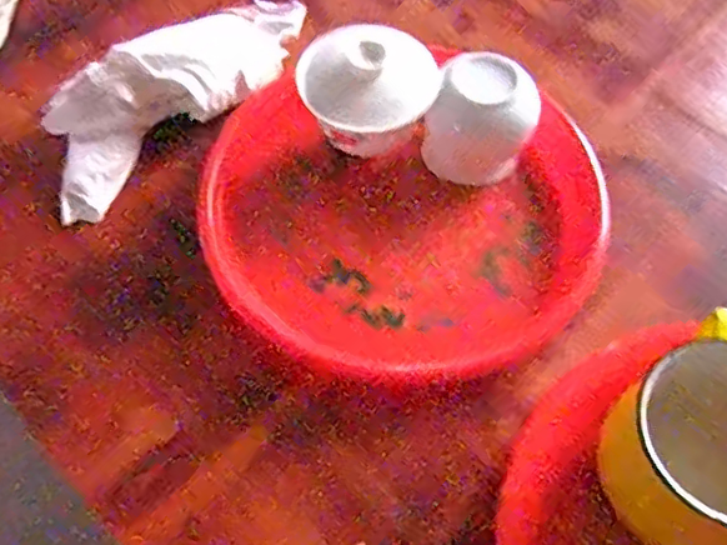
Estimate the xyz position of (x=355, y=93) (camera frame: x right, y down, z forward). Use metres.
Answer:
(-0.005, -0.109, 0.432)

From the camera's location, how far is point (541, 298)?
424 millimetres

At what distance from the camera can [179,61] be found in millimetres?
487

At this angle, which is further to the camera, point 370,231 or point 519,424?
point 370,231

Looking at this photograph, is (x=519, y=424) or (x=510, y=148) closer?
(x=519, y=424)

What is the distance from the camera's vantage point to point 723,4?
56.1 centimetres

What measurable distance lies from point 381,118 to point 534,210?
4.56 inches

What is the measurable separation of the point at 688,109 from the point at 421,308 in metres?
0.25

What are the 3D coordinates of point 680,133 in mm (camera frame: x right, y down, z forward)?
(224, -99, 500)

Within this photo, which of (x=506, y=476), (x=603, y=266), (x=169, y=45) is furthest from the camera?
(x=169, y=45)

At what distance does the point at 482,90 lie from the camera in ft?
1.45

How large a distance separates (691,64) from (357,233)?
29.0cm

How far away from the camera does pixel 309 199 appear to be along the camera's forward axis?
0.47 m

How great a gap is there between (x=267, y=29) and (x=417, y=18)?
4.77 inches

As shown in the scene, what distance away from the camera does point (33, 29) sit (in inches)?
21.86

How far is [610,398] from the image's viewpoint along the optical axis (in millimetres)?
387

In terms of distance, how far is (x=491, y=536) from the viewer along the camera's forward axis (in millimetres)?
367

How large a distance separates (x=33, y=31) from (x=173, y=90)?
146 millimetres

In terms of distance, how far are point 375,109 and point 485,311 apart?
0.14m

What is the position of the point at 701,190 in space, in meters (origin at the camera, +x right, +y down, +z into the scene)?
(0.231, -0.056, 0.484)

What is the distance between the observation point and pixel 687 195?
480 millimetres

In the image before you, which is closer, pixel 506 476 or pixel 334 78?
pixel 506 476

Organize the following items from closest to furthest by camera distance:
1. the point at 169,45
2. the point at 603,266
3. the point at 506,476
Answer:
the point at 506,476 < the point at 603,266 < the point at 169,45
